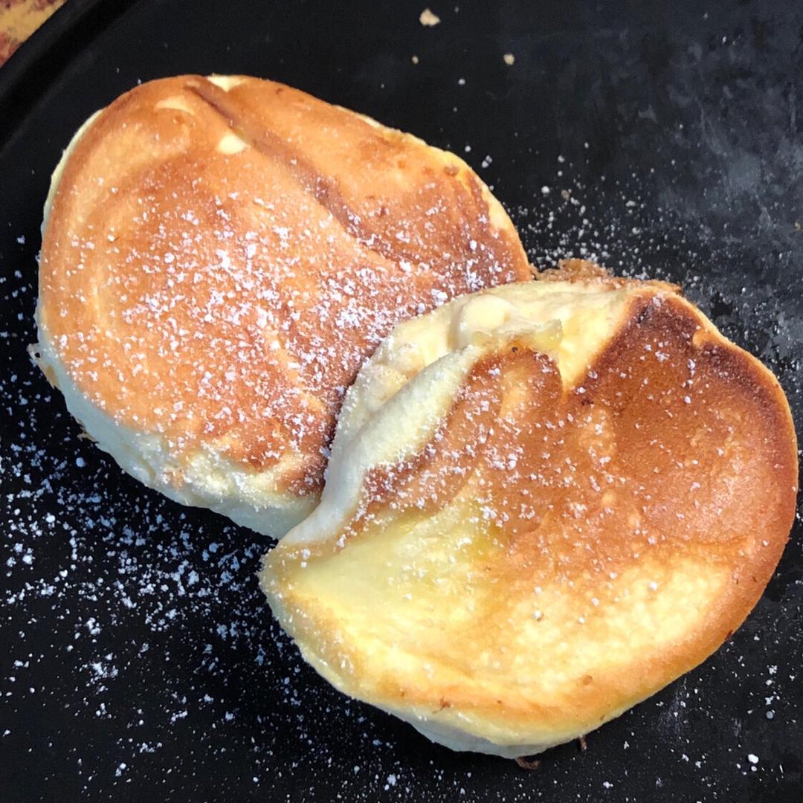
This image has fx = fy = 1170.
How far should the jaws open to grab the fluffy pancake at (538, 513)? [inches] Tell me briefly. I'd estimate 4.1 inches.
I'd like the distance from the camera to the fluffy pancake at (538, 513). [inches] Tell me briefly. That's 9.0 inches.
